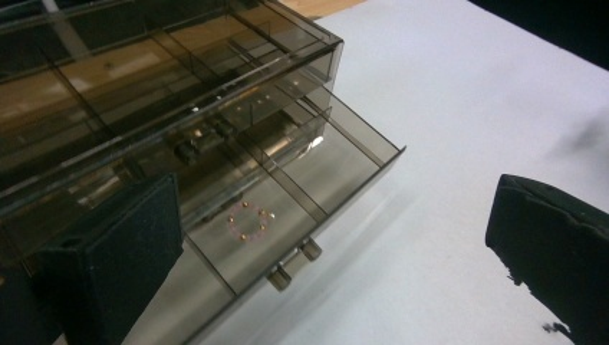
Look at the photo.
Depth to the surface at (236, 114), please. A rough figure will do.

Roughly 0.18 meters from the viewpoint.

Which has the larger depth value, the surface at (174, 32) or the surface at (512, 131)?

The farther one is the surface at (512, 131).

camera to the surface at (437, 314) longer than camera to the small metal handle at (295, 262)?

yes

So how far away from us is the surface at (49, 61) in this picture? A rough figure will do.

The depth is 0.20 meters.

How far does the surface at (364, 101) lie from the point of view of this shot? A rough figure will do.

About 0.34 meters from the camera.

